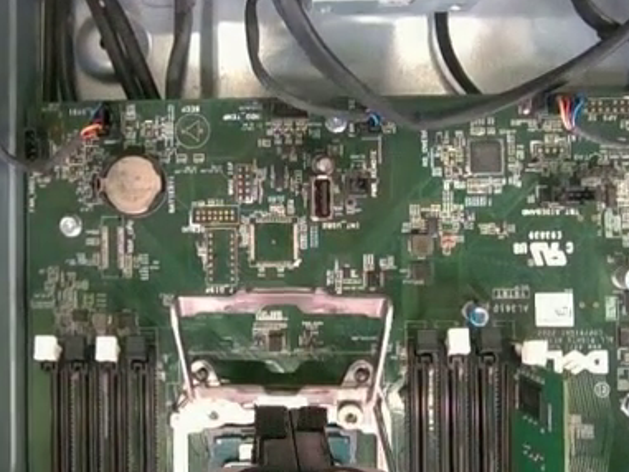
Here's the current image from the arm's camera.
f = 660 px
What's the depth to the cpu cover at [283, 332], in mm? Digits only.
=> 232
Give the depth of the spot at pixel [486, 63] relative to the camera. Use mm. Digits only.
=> 244
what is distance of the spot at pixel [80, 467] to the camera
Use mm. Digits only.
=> 229
